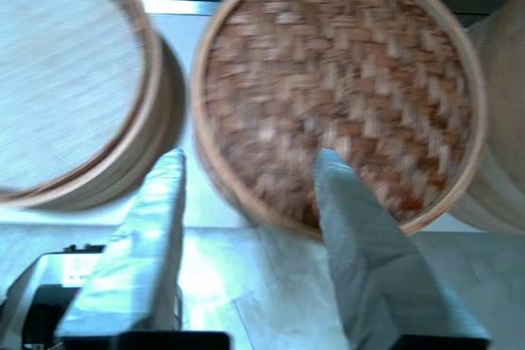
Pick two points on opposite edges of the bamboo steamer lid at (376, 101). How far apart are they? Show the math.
True span ≈ 26.5 cm
Endpoints: (192, 101), (484, 101)
Apparent span = 484 - 192 = 292 px
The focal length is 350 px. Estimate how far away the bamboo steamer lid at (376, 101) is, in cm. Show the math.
Distance from the camera = focal length × true span / apparent span = 350 × 26.5 / 292 = 31.8 cm
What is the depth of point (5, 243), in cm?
122.6
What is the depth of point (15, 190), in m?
0.327
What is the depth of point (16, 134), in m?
0.333
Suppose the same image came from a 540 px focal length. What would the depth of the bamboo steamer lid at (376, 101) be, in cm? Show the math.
Distance from the camera = focal length × true span / apparent span = 540 × 26.5 / 292 = 49.0 cm
